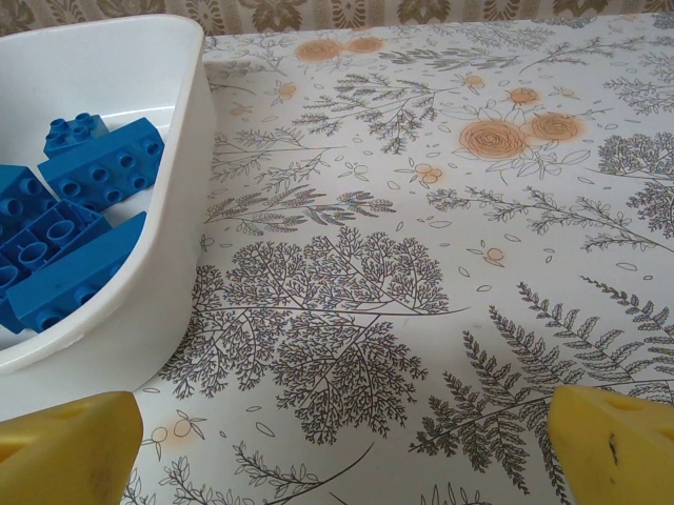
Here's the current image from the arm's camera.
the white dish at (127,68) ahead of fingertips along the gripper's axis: 23.4cm
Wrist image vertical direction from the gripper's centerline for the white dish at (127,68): up
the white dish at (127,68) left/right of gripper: left
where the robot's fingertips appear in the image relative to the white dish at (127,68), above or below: below
